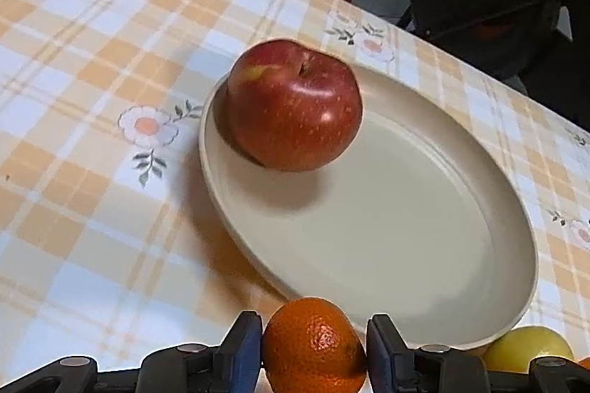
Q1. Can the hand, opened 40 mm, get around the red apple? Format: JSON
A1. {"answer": false}

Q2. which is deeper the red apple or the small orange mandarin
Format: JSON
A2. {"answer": "red apple"}

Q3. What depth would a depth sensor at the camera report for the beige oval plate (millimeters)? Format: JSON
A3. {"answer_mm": 280}

